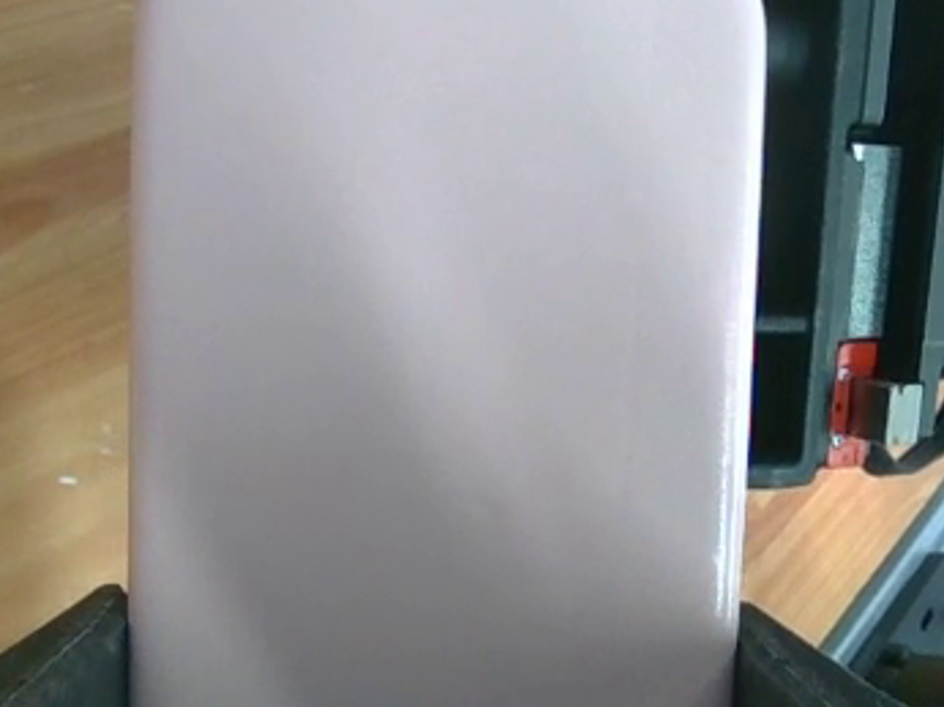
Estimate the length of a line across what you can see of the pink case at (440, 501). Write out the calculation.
Physical span ≈ 6.5 cm
Opposite edges: (134, 498), (740, 504)
Apparent span = √((740 - 134)² + (504 - 498)²) = 606 px
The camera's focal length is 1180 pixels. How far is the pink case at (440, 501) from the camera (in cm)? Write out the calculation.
Depth = focal length × physical span / apparent span = 1180 × 6.5 / 606 = 12.7 cm
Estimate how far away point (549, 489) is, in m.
0.126
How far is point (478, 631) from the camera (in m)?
0.127
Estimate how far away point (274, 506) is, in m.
0.127
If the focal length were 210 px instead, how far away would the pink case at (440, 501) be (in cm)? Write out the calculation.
Depth = focal length × physical span / apparent span = 210 × 6.5 / 606 = 2.3 cm
